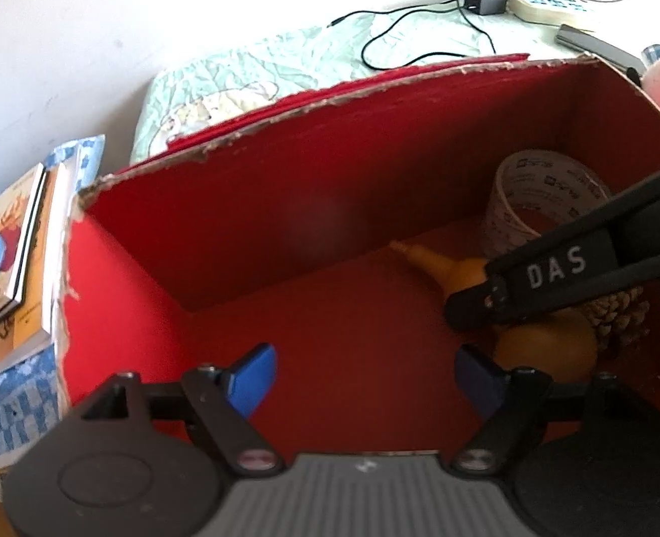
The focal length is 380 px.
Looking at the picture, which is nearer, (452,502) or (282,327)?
(452,502)

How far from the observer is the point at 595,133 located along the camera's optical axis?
17.7cm

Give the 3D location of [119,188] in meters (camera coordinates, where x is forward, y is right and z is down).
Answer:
(0.141, -0.091, -0.033)

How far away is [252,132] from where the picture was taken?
0.142m

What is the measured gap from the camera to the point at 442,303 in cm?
22.4

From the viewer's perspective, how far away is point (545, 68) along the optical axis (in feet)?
0.496

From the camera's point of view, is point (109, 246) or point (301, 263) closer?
point (109, 246)

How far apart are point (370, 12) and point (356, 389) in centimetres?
50.0

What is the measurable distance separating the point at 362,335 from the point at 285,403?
0.202 ft

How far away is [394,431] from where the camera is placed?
191mm

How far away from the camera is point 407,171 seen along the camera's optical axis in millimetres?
190

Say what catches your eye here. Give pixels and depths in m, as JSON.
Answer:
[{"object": "red cardboard box", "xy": [307, 186], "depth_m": 0.177}]

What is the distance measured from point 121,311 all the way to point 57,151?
17.09 inches

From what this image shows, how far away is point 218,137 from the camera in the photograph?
143 millimetres

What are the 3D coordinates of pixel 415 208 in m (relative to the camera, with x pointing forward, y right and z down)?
(0.221, 0.052, -0.036)

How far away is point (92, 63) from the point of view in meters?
0.397

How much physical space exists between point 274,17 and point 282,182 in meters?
0.419

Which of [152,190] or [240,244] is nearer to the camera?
[152,190]
